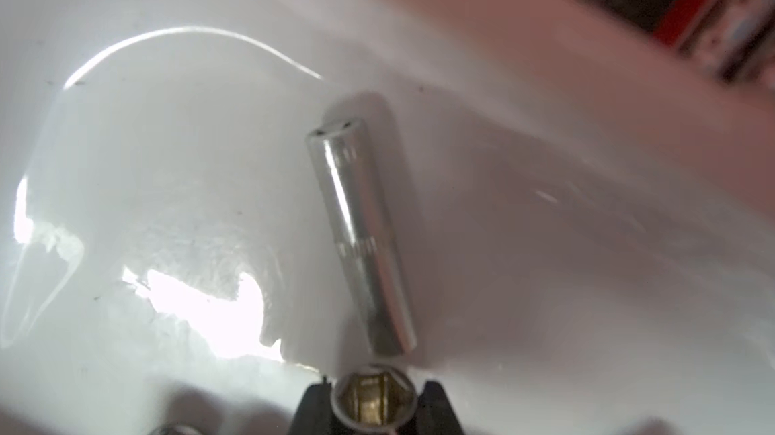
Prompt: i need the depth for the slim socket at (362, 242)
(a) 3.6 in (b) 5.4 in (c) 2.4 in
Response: a

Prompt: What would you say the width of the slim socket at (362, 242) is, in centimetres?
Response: 1.2 cm

